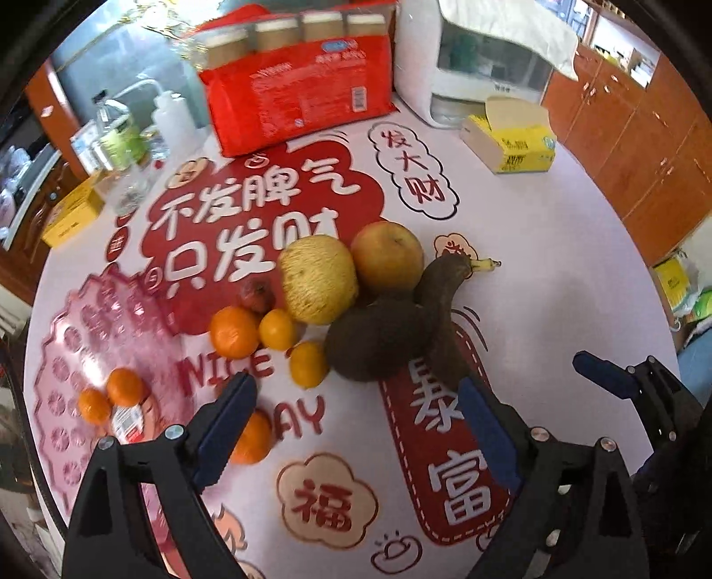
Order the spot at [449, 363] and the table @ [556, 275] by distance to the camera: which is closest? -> I'd say the spot at [449, 363].
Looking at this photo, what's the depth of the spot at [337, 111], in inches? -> The camera is 13.6 inches from the spot at [337, 111].
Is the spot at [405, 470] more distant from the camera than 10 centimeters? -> Yes
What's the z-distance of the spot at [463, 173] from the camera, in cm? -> I'd estimate 33.2 centimeters.
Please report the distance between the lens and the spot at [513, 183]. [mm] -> Looks like 330 millimeters.
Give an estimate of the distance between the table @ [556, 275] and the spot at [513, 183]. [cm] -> About 15.7 centimeters, straight-line.
